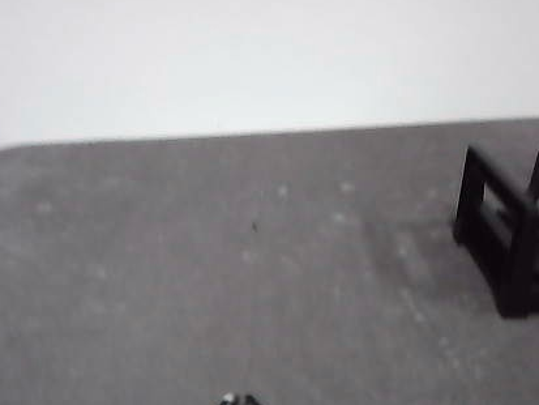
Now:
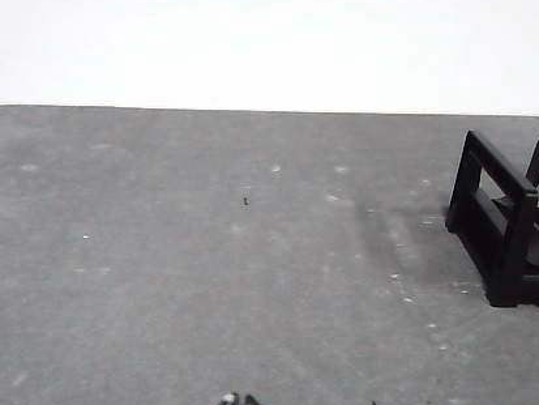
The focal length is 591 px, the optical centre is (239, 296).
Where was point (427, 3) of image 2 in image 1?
[422, 17]
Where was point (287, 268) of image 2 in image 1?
[299, 292]
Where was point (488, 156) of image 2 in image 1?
[489, 170]
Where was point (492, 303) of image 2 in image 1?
[503, 315]
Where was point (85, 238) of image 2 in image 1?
[102, 275]
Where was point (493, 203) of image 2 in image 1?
[498, 214]
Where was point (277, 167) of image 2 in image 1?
[284, 190]
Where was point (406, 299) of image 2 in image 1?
[417, 317]
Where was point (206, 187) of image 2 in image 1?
[216, 215]
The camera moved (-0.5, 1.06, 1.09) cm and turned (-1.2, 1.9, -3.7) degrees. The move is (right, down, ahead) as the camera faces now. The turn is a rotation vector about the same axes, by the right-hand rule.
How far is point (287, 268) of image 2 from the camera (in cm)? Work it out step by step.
Same point in image 1: (299, 292)
Lens distortion: small
Corrected for the turn = (299, 292) rotated by (1.2, -1.9, 3.7) degrees = (280, 283)
Disparity in y = 283 - 268 = 15 px
Pixels from centre = 283 - 296 = -13 px
Depth = (focal length * move down - pixels from centre * move ahead) / disparity = (591 * 1.06 - (-13) * 1.09) / 15 = (626.46 - (-14.17)) / 15 = 640.63 / 15 = 42.7 cm
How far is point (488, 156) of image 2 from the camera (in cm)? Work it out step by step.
Same point in image 1: (489, 170)
Lens distortion: small
Corrected for the turn = (489, 170) rotated by (1.2, -1.9, 3.7) degrees = (475, 174)
Disparity in y = 174 - 156 = 18 px
Pixels from centre = 174 - 296 = -122 px
Depth = (focal length * move down - pixels from centre * move ahead) / disparity = (591 * 1.06 - (-122) * 1.09) / 18 = (626.46 - (-132.98)) / 18 = 759.44 / 18 = 42.2 cm
